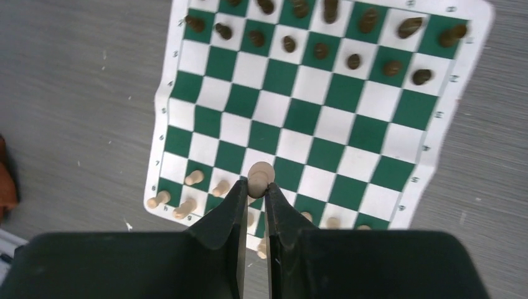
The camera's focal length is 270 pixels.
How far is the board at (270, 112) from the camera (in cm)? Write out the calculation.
Real span ≈ 34.5 cm
Edge pixels: (155, 111), (453, 114)
Span in pixels = √((453 - 155)² + (114 - 111)²) = 298 px
Distance = focal length × real span / span in pixels = 270 × 34.5 / 298 = 31.3 cm
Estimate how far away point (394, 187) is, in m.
0.300
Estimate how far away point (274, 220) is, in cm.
8.9
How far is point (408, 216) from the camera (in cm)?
30.3
